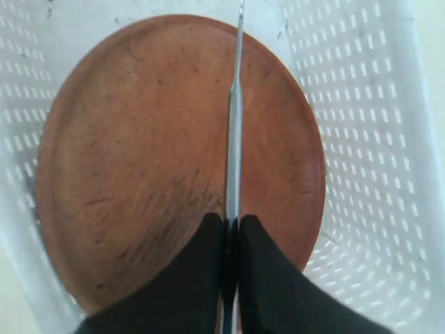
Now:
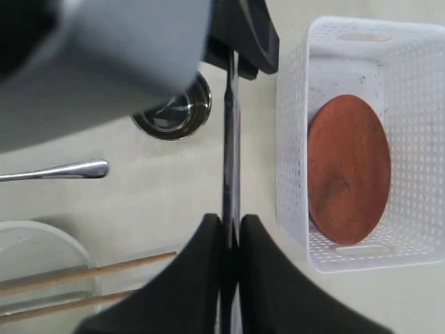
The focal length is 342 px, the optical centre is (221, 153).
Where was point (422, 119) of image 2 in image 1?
[343, 26]
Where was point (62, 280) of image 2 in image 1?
out of view
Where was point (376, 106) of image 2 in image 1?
[269, 22]
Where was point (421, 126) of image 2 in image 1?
[346, 44]
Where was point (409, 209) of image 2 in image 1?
[365, 216]
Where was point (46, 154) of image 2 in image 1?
out of view
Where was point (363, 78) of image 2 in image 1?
out of view
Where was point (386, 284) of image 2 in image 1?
hidden
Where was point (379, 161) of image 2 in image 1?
[292, 132]
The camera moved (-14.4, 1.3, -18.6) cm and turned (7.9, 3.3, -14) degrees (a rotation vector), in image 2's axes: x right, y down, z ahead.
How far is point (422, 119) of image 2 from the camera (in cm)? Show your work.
Match in image 1: (343, 26)
Lens distortion: small
With the camera's turn undone = (343, 26) rotated by (-7.9, -3.3, 14) degrees = (338, 108)
Disparity in x = 338 - 422 = -84 px
Pixels from centre = 338 - 221 = 117 px
Depth = (focal length * move right - pixels from centre * move ahead) / disparity = (342 * (-14.4) - 117 * (-18.6)) / (-84) = (-4924.8 - (-2176.2)) / (-84) = -2748.6 / (-84) = 32.7 cm
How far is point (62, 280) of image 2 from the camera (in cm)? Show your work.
Match in image 1: out of view, so can't triangulate
Depth by eye ≈ 27.4 cm
